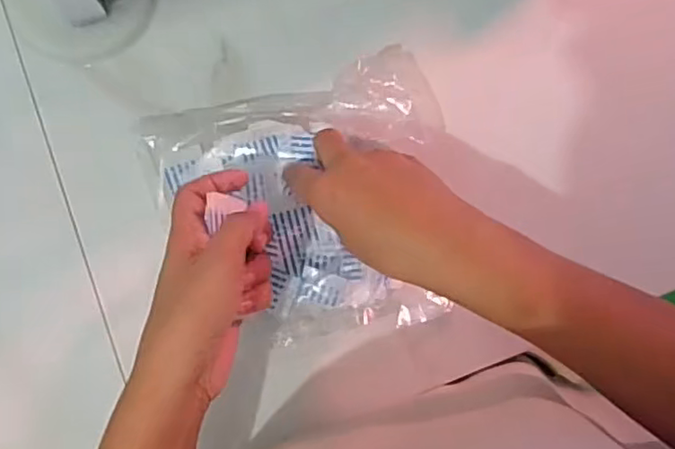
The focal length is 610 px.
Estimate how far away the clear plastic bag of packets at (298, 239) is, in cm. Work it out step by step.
Opposite edges: (162, 201), (442, 118)
Real span ≈ 19.8 cm
Apparent span = √((442 − 162)² + (201 − 118)²) = 292 px
Distance = focal length × real span ÷ apparent span = 610 × 19.8 ÷ 292 = 41.4 cm
